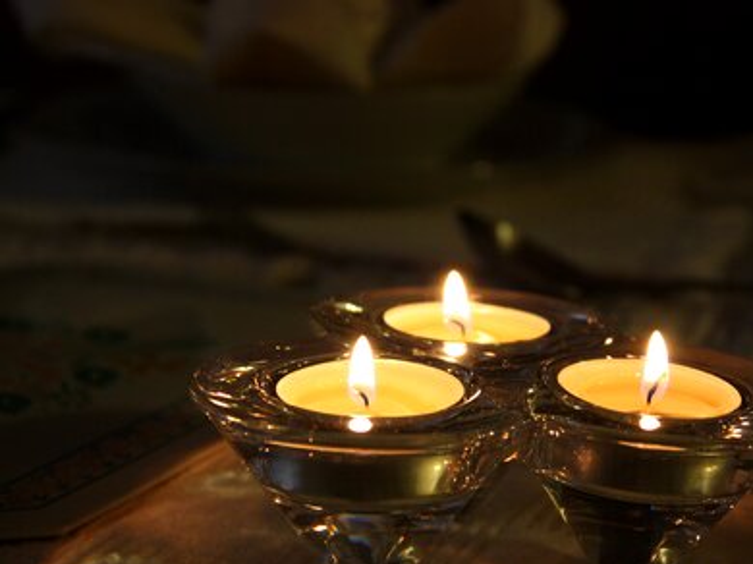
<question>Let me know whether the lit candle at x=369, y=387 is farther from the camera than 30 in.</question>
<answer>no</answer>
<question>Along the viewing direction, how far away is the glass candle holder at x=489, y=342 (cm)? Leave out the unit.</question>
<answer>42.3</answer>
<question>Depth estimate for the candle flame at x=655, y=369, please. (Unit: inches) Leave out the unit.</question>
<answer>15.9</answer>
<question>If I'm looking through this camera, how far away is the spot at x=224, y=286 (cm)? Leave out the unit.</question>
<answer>56.1</answer>
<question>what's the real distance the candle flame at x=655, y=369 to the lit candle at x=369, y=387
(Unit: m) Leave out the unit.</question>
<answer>0.059</answer>
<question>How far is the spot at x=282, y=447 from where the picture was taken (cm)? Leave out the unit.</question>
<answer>36.0</answer>
